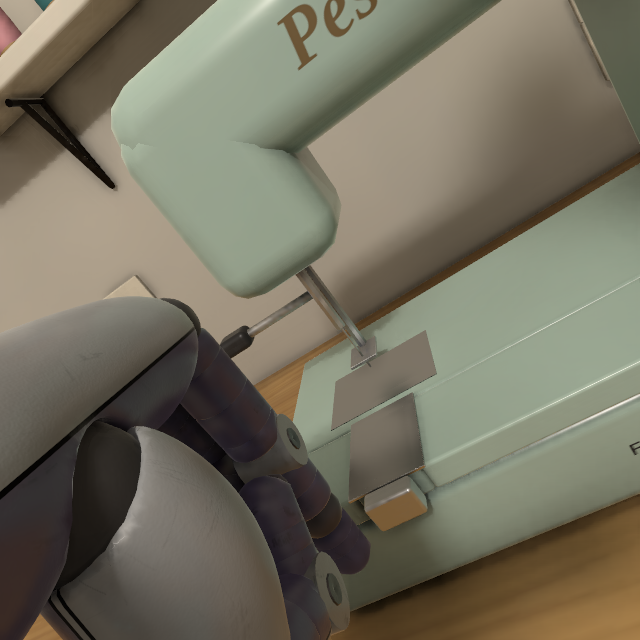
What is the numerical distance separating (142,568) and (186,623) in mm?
11

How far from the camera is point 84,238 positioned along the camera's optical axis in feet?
2.005

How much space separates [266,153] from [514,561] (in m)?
0.225

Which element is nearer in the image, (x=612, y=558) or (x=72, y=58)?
(x=612, y=558)

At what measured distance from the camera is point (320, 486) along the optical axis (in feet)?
0.526

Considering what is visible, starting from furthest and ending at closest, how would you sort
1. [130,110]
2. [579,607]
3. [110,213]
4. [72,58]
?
[110,213], [72,58], [130,110], [579,607]

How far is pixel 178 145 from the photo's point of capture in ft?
0.787

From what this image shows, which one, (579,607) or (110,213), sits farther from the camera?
(110,213)

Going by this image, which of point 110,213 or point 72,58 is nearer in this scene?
point 72,58

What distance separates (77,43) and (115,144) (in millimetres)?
101

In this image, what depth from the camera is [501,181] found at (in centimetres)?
54.9

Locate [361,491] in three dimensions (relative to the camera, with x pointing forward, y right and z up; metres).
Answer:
(0.236, 0.019, -0.078)

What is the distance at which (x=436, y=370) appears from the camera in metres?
0.284

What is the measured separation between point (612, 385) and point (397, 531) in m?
0.115

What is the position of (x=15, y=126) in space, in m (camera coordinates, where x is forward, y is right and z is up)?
(0.564, -0.331, 0.210)

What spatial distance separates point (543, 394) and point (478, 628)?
4.27 inches

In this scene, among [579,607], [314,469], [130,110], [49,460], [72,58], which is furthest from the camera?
[72,58]

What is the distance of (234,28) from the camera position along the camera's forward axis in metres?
0.220

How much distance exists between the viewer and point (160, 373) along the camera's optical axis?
4.04 inches

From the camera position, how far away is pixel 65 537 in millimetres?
67

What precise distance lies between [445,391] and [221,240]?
0.136 meters

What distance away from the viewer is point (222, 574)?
0.260 feet

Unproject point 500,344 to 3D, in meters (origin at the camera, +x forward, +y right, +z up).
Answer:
(0.266, 0.093, -0.013)
